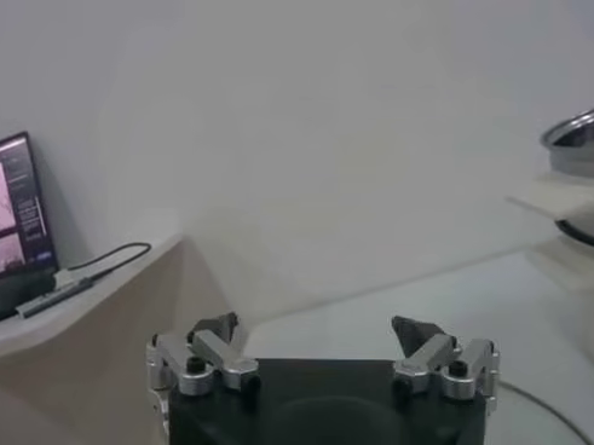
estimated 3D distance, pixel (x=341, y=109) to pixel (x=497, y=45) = 244 mm.
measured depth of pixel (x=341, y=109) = 638 mm.
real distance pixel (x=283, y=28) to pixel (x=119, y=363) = 703 mm.
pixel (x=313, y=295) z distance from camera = 705 mm.
